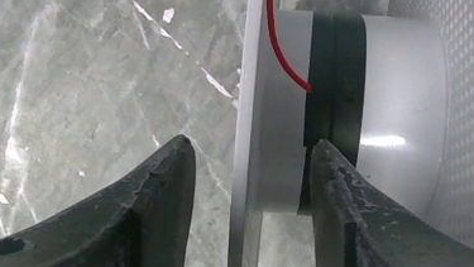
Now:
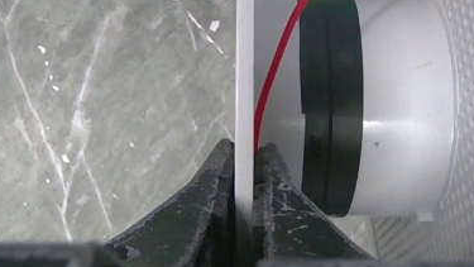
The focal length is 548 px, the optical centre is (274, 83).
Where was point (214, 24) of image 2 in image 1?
[167, 13]
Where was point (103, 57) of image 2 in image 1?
[35, 69]
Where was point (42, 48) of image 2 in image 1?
out of view
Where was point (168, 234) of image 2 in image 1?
on the gripper
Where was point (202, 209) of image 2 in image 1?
on the gripper
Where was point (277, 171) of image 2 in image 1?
on the gripper
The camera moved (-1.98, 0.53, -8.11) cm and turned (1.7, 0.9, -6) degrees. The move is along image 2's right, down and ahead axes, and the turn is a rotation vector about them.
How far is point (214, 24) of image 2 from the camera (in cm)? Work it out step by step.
Match in image 1: (167, 13)
Lens distortion: small
Without the rotation = (167, 13) rotated by (-1.7, -0.9, 6) degrees = (166, 18)
Shift in x = 166 - 214 = -48 px
Pixels from centre = 166 - 274 = -108 px
Depth = (focal length × move right - pixels from centre × move ahead) / shift = (548 × (-1.98) - (-108) × (-8.11)) / (-48) = (-1085.04 - 875.88) / (-48) = -1960.92 / (-48) = 40.9 cm
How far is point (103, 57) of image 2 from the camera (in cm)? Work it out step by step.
Match in image 1: (35, 69)
Lens distortion: small
Without the rotation = (35, 69) rotated by (-1.7, -0.9, 6) degrees = (27, 60)
Shift in x = 27 - 103 = -76 px
Pixels from centre = 27 - 274 = -247 px
Depth = (focal length × move right - pixels from centre × move ahead) / shift = (548 × (-1.98) - (-247) × (-8.11)) / (-76) = (-1085.04 - 2003.17) / (-76) = -3088.21 / (-76) = 40.6 cm
